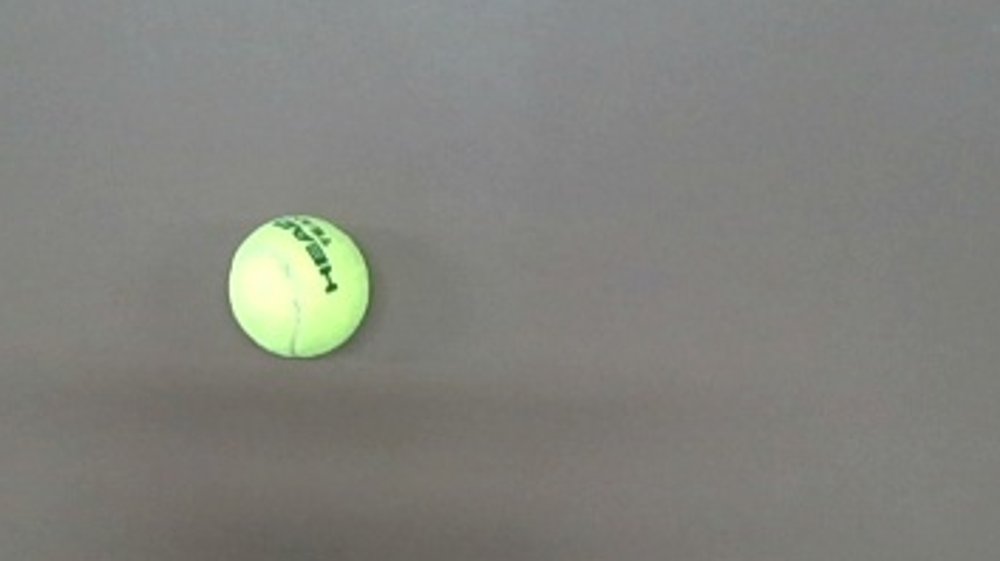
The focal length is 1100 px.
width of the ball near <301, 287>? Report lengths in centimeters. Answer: Approx. 6.5 cm.
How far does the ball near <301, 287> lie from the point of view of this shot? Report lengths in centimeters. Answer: Approx. 49.6 cm.
